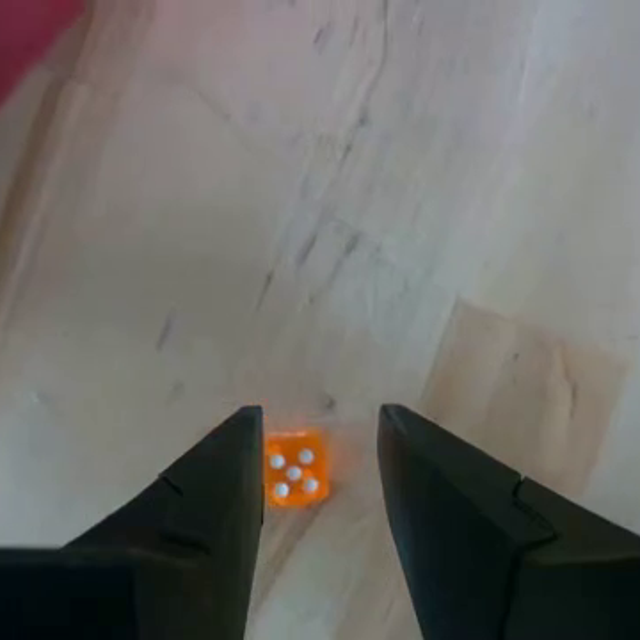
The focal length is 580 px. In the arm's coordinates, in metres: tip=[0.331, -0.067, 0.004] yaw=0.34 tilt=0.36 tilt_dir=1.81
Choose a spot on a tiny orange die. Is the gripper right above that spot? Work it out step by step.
Tiny orange die: pixel (296, 470)
Going straight down, the gripper lands at: (314, 410)
Gap right in the picture ≈ -0.004 m
Gap up in the picture ≈ -0.011 m
Picture right, in the arm's axes = (cos(yaw), sin(yaw)) = (cos(0.34), sin(0.34)) = (0.943, 0.333)
Picture up, in the arm's axes = (-sin(yaw), cos(yaw)) = (-0.333, 0.943)
Move = gap right · picture right + gap up · picture up = -0.004 · (0.943, 0.333) + (-0.011) · (-0.333, 0.943) = (0.000, -0.012) m
New position = tip + move = (0.331, -0.067) + (0.000, -0.012) = (0.331, -0.079) m
Distance to move = √(0.000² + (-0.012)²) = 0.012 m
Lined up (within 0.02 m)? 0.012 < 0.02, so yes
